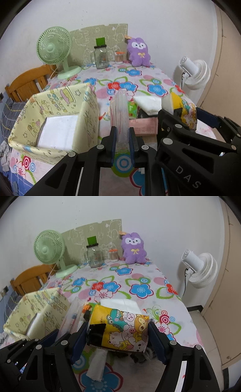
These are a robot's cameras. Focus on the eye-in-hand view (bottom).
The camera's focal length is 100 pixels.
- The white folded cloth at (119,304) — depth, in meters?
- 0.211 meters
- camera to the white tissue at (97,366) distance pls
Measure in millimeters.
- 128 millimeters
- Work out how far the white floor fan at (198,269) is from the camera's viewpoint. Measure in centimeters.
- 46.8 centimeters
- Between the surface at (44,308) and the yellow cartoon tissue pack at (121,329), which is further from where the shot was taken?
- The surface at (44,308)
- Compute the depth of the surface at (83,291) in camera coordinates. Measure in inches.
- 13.7 inches
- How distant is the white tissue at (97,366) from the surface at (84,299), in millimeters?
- 228 millimeters
